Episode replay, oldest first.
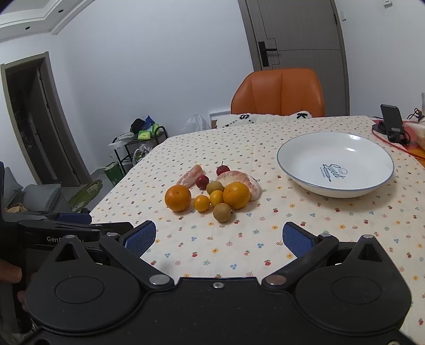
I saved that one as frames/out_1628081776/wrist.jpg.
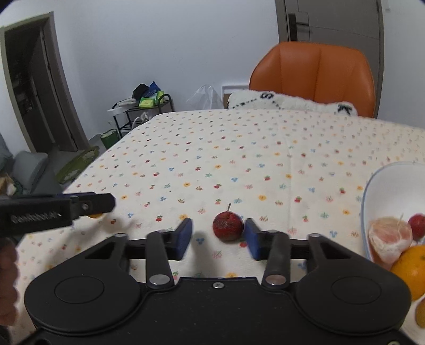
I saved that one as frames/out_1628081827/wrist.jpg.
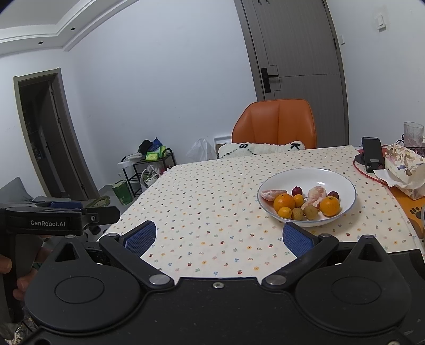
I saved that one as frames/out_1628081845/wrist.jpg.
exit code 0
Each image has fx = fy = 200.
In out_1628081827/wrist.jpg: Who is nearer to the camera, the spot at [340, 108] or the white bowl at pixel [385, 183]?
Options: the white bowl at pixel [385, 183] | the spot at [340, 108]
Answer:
the white bowl at pixel [385, 183]
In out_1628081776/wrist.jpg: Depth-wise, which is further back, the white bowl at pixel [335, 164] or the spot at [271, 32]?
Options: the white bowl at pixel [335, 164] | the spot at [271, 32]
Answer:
the spot at [271, 32]
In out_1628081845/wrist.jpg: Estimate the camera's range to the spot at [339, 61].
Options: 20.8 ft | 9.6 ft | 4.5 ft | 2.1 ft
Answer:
4.5 ft
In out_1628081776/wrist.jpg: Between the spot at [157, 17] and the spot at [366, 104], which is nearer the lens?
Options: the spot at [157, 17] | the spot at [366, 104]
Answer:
the spot at [366, 104]
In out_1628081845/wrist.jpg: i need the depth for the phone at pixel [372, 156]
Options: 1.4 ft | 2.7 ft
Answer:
1.4 ft
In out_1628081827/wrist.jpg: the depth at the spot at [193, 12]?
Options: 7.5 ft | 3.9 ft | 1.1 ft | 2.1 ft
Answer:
3.9 ft
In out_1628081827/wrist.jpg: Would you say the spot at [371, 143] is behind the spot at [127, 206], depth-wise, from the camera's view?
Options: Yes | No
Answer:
Yes
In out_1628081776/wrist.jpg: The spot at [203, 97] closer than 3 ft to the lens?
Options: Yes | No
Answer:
No
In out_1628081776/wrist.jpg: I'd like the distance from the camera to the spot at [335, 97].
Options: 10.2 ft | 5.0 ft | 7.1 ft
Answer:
5.0 ft
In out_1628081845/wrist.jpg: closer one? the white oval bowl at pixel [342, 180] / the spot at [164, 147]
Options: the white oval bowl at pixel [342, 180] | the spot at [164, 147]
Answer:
the white oval bowl at pixel [342, 180]
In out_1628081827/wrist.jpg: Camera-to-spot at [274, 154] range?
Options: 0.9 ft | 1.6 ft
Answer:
0.9 ft
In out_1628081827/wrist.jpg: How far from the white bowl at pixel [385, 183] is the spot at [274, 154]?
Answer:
0.5 ft
